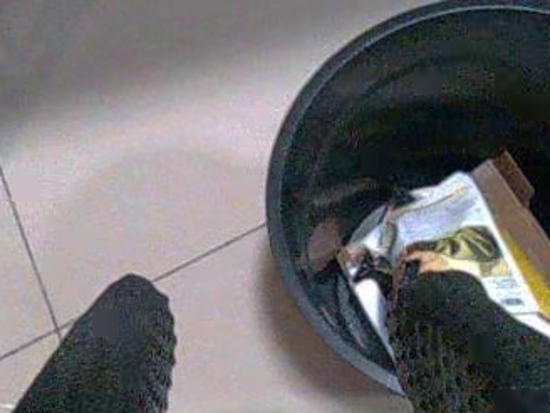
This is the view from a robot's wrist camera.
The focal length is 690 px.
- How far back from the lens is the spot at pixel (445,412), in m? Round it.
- 0.09 m
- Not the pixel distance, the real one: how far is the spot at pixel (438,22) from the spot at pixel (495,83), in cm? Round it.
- 8 cm
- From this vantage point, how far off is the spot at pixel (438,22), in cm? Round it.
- 45 cm
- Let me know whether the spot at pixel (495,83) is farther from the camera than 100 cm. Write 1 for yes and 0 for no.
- 0
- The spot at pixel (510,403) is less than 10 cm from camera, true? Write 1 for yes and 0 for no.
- 1
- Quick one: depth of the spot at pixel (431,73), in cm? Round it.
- 50 cm
